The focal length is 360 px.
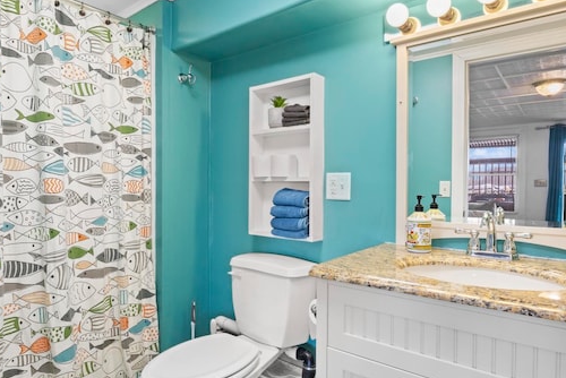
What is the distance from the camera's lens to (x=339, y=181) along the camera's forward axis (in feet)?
5.78

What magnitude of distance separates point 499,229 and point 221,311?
164 centimetres

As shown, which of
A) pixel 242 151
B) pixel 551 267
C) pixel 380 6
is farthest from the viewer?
pixel 242 151

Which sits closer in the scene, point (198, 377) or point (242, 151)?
point (198, 377)

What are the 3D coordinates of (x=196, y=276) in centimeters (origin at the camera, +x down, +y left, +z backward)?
(56, 55, -227)

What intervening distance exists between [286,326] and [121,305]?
93cm

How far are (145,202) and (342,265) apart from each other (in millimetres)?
1292

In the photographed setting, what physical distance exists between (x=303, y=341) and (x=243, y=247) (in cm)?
67

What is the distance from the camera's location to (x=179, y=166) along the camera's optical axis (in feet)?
7.05

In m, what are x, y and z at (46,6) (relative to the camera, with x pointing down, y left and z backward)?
(-0.84, 1.08, -1.61)

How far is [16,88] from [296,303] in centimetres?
156

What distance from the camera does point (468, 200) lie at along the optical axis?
1.44 meters

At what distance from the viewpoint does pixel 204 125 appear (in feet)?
7.52

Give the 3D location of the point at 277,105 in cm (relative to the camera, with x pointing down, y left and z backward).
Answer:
(-44, 3, -190)

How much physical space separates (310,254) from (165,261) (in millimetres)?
859

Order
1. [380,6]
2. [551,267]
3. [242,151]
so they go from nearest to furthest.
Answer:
1. [551,267]
2. [380,6]
3. [242,151]

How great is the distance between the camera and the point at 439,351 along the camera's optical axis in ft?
3.25

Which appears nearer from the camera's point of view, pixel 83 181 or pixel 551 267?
pixel 551 267

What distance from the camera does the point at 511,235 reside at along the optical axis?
1.30m

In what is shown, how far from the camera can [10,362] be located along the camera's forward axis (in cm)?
153

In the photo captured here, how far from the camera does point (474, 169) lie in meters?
1.44

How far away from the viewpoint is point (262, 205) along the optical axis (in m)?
2.04

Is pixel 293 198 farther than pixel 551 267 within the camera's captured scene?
Yes
